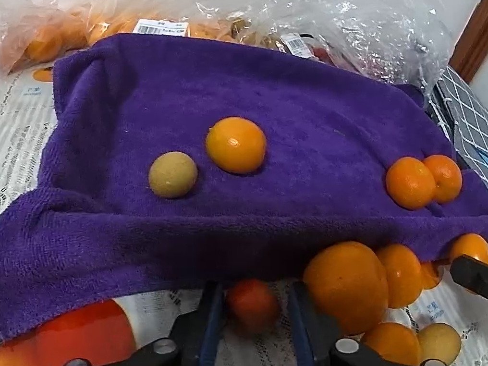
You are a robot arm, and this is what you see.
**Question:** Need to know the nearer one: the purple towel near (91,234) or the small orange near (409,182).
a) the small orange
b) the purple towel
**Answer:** b

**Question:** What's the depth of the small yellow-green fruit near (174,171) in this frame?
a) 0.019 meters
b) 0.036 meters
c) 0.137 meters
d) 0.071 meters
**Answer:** c

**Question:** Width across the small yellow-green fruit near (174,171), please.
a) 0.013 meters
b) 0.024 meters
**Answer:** b

